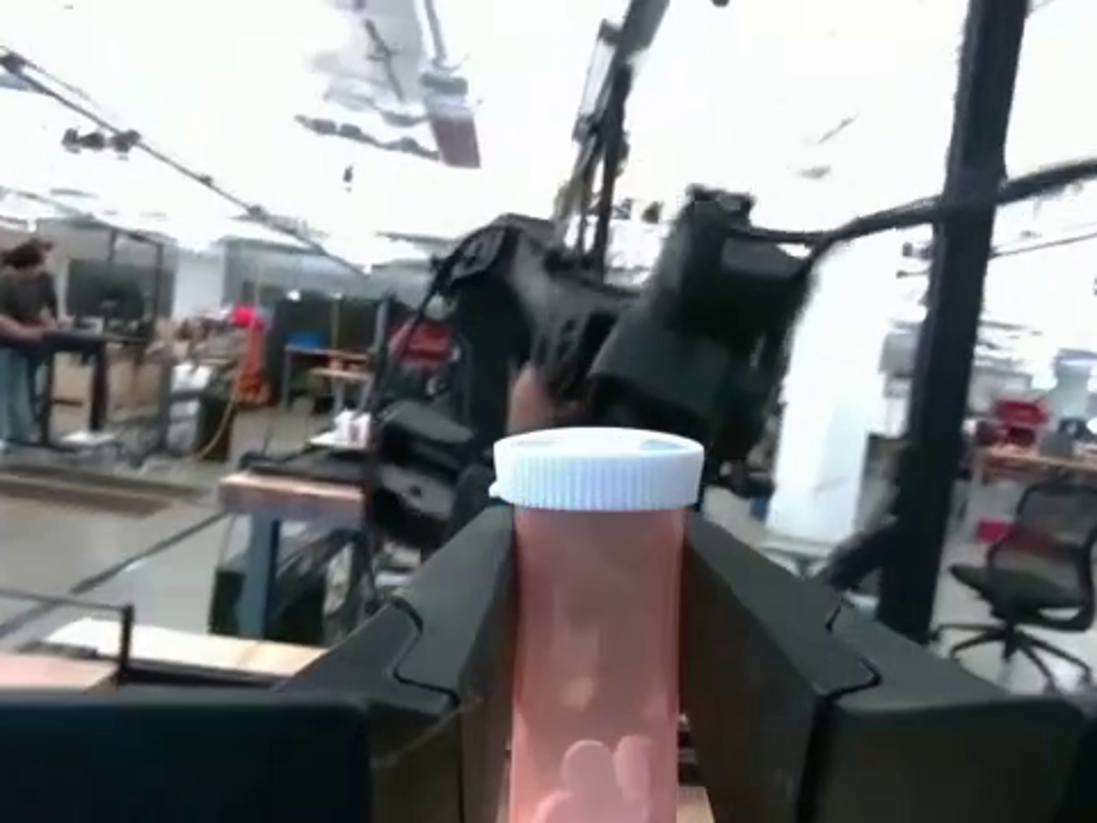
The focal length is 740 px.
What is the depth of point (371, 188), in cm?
509.5
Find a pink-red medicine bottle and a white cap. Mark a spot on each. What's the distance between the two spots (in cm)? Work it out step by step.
Pink-red medicine bottle: pixel (597, 666), depth ≈ 9.1 cm
White cap: pixel (597, 467), depth ≈ 9.0 cm
Offset across the image ≈ 2.4 cm
Depth offset = 9.1 - 9.0 = 0.1 cm
Distance = √(offset across the image² + depth offset²) = √(2.4² + 0.1²) = 2.4 cm
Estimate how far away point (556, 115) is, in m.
4.533
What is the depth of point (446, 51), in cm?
413.6
